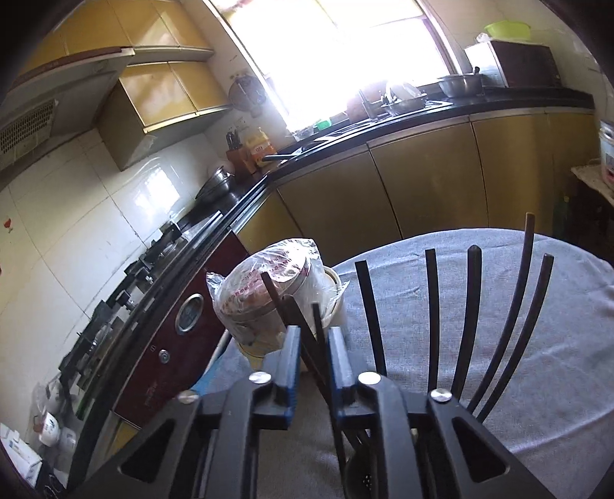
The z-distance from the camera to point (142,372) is 0.352 m.
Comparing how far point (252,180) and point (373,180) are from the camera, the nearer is point (373,180).
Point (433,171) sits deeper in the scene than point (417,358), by 0.484 m.
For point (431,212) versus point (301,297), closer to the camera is point (301,297).
